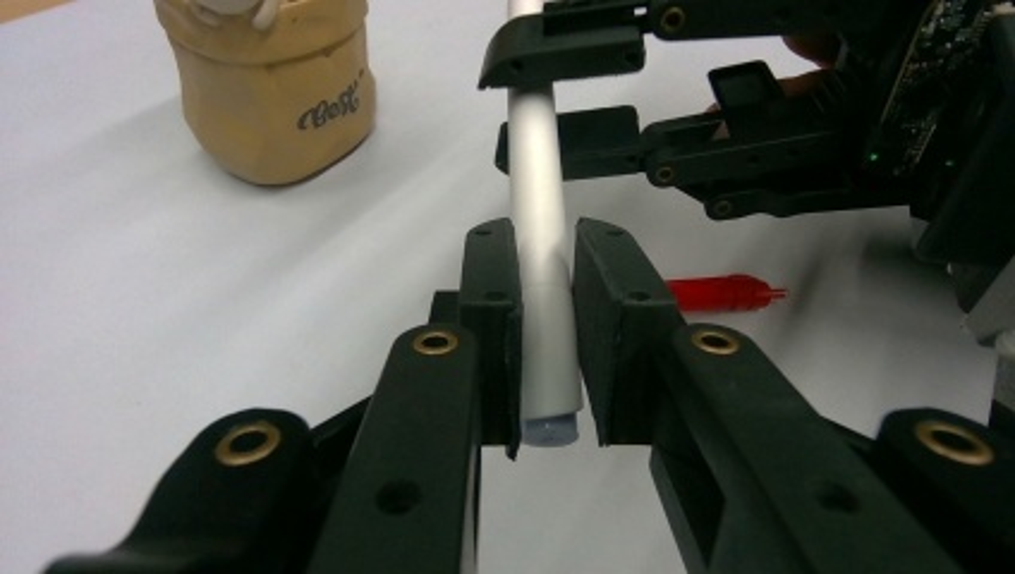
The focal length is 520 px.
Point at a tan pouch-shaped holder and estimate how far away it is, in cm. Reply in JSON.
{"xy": [276, 82], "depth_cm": 19.8}
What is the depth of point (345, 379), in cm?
18.6
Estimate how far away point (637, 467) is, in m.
0.176
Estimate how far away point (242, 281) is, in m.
0.207
